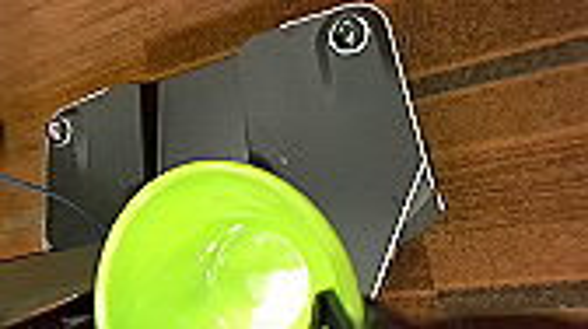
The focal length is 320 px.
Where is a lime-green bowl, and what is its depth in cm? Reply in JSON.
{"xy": [222, 253], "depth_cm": 17.5}
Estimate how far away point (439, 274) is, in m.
0.639
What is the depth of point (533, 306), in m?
0.597
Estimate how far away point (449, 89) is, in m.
0.638
